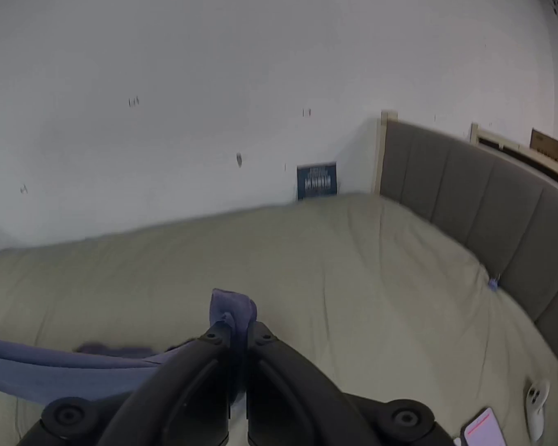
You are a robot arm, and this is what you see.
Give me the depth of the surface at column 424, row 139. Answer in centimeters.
64.0 centimeters.

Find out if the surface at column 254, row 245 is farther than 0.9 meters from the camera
No.

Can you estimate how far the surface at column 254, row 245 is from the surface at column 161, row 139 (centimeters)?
47.9 centimeters.

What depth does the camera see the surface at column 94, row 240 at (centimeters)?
64.9 centimeters.

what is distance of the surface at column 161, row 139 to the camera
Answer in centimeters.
68.4 centimeters.

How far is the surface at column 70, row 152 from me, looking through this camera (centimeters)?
58.5 centimeters.

